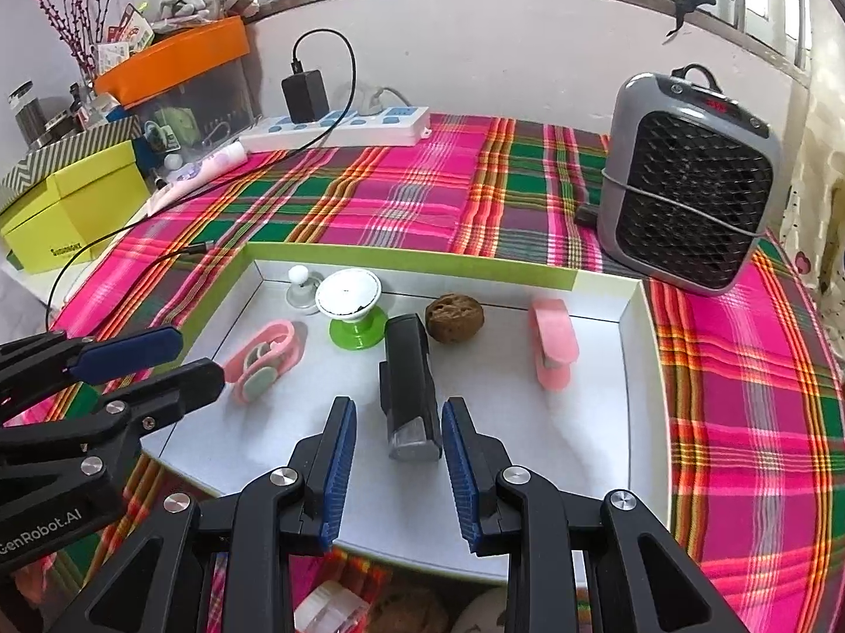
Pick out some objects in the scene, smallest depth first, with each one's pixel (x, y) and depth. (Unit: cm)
- white shallow box: [608, 431], 14.3 cm
- pink clip: [555, 344], 15.3 cm
- pink clip: [277, 347], 18.0 cm
- white power strip: [400, 126], 34.9 cm
- black power adapter: [305, 94], 36.8 cm
- clear plastic container: [189, 91], 39.5 cm

